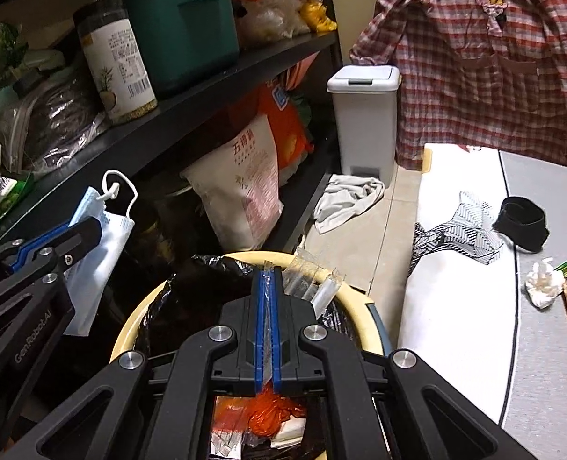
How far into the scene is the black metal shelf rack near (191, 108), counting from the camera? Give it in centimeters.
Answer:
30.6
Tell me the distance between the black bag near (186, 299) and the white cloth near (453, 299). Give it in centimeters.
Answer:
28.7
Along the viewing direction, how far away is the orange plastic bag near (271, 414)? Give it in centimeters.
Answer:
35.6
